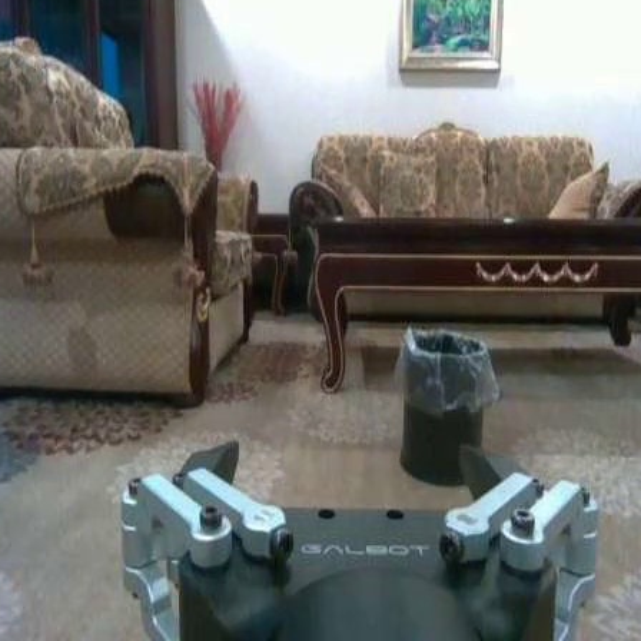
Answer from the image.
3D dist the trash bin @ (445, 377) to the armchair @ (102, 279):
4 ft
